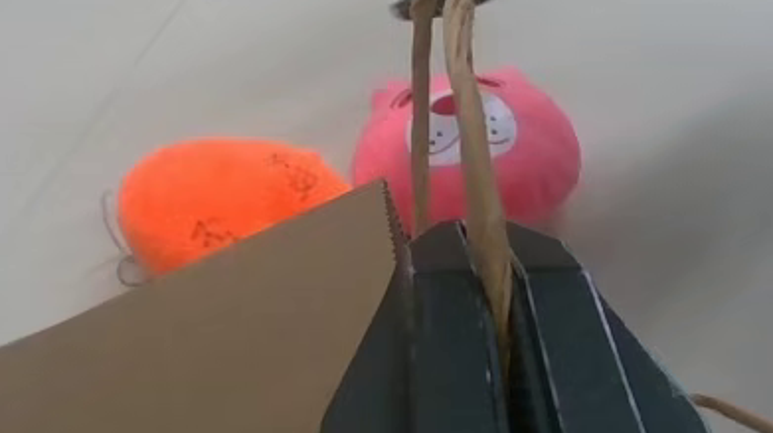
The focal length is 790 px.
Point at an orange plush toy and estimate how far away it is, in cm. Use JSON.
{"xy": [196, 198], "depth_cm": 30.9}
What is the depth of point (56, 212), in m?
0.386
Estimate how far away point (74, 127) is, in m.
0.436
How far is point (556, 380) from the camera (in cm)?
6.4
